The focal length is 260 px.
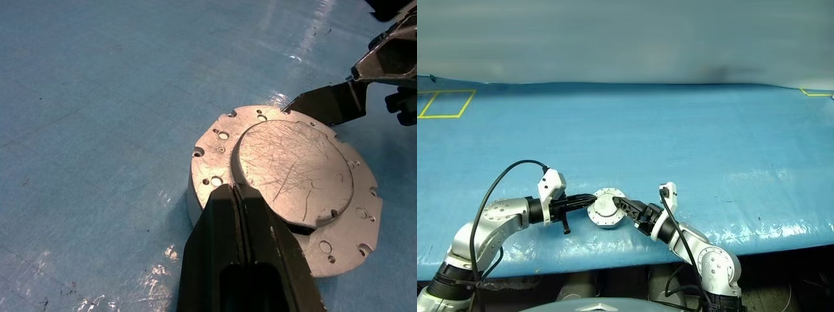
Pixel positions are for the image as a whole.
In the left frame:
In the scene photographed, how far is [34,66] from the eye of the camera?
18.9 centimetres

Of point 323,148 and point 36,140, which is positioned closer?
point 323,148

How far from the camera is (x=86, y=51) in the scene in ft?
0.691

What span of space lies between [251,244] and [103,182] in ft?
0.356

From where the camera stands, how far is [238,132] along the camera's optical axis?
0.127 metres

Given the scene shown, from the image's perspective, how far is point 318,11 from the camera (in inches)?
14.50

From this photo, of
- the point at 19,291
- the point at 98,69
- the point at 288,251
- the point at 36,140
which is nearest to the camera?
the point at 288,251

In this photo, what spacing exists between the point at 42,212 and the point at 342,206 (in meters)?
0.144

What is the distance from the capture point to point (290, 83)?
24.4 centimetres

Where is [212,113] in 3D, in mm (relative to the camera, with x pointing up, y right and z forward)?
(34, 3, 199)

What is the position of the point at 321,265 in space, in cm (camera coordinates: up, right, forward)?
(-4.3, 4.5, 10.2)

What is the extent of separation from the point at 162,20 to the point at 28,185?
0.207m

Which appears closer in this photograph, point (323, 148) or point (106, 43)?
point (323, 148)

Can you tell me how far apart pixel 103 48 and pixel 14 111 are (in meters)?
0.090

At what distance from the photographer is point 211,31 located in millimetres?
270

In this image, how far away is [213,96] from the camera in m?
0.210

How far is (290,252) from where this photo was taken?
0.065 meters
